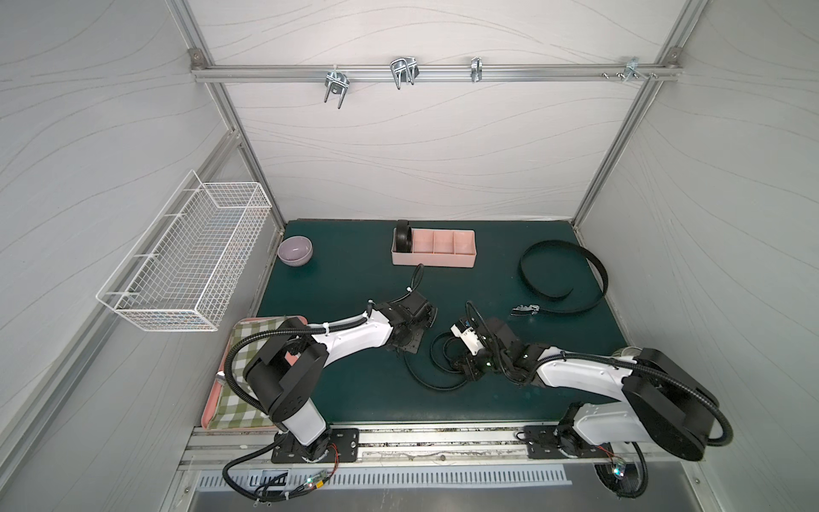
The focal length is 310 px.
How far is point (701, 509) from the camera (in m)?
0.684
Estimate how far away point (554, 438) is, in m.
0.756
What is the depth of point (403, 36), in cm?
77.9
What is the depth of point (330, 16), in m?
0.750
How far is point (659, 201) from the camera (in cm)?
86.1
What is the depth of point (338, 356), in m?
0.522
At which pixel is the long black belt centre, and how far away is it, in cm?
(403, 236), 102.9 cm
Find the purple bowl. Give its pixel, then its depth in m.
(294, 251), 1.099 m
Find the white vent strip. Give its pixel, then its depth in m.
(337, 478), 0.712 m
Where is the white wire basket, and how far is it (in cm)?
(187, 267), 70.1 cm
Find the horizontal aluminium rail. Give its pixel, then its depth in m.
(198, 71), 0.778 m
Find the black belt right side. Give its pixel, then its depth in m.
(518, 309), 0.956 m
